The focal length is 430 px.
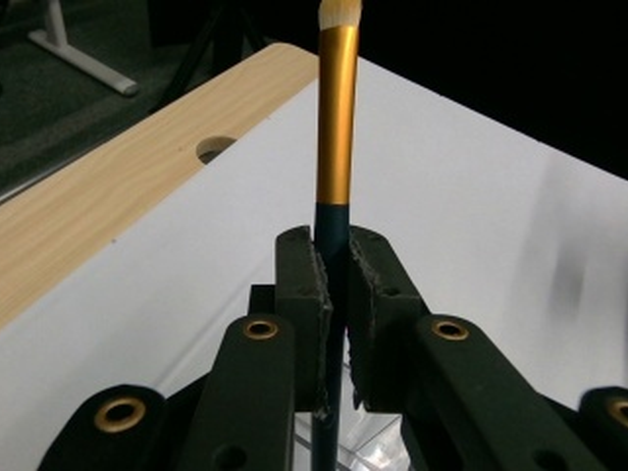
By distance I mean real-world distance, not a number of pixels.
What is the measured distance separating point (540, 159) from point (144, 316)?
0.438 meters

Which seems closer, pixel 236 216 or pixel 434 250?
pixel 236 216

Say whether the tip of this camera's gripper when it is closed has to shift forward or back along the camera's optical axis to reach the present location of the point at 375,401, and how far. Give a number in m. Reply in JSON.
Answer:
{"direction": "back", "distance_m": 0.034}

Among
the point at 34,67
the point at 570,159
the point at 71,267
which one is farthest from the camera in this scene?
the point at 34,67

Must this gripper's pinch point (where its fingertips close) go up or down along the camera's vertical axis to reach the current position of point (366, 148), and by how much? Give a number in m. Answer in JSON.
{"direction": "up", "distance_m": 0.093}

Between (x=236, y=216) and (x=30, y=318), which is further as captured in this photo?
(x=236, y=216)

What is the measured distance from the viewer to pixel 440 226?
372 millimetres

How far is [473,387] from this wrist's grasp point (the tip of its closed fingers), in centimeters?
6.0

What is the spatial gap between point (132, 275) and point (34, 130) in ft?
4.170

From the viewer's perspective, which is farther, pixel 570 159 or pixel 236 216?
pixel 570 159

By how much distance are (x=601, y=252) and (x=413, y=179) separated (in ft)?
0.596

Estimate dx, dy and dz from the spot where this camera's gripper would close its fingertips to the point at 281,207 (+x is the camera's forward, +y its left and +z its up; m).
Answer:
(0.230, 0.030, 0.031)

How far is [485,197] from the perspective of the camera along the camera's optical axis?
0.412 metres

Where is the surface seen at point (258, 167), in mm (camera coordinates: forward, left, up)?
(367, 49, 59)

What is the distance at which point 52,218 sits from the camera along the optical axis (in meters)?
0.309

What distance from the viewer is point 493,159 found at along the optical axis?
459 millimetres

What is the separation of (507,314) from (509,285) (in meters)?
0.030

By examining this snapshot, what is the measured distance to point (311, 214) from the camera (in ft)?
1.132

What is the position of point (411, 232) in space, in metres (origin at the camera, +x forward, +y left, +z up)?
(0.359, -0.080, 0.003)

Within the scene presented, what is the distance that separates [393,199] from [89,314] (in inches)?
10.09

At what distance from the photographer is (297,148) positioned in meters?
0.396

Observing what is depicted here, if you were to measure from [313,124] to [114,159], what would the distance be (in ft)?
0.621

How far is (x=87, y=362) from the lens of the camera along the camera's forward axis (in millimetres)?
231

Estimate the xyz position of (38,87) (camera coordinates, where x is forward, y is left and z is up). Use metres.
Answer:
(1.372, 0.926, 0.499)

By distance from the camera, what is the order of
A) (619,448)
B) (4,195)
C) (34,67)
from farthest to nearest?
(34,67) > (4,195) > (619,448)

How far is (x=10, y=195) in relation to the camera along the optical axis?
1088mm

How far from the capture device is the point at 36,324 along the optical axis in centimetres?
23.7
